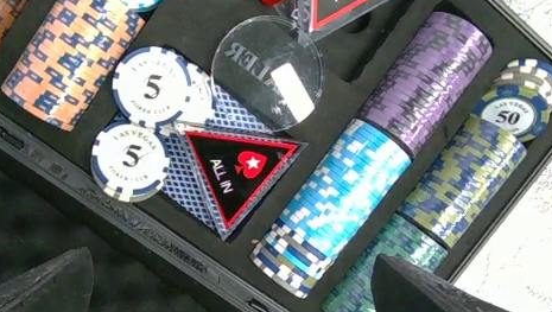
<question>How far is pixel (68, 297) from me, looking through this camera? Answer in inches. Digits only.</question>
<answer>5.0</answer>
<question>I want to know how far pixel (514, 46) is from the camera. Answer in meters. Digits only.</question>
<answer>0.293</answer>
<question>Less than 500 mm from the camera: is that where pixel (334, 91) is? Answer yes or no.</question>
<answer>yes</answer>
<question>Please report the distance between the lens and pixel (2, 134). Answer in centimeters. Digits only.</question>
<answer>25.0</answer>
